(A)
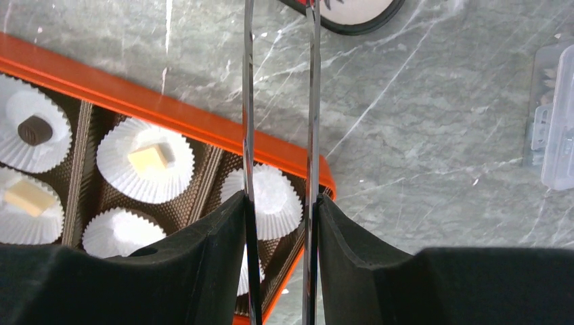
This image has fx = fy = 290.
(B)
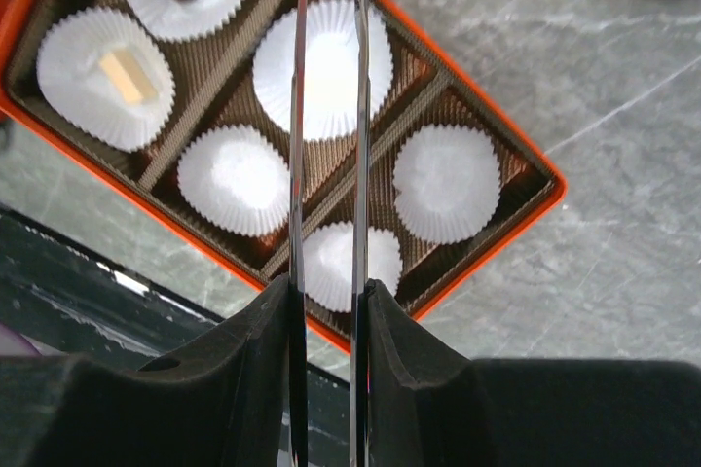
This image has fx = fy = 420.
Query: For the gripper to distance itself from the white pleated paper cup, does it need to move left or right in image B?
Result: Right.
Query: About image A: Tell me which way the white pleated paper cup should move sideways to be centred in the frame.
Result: Right.
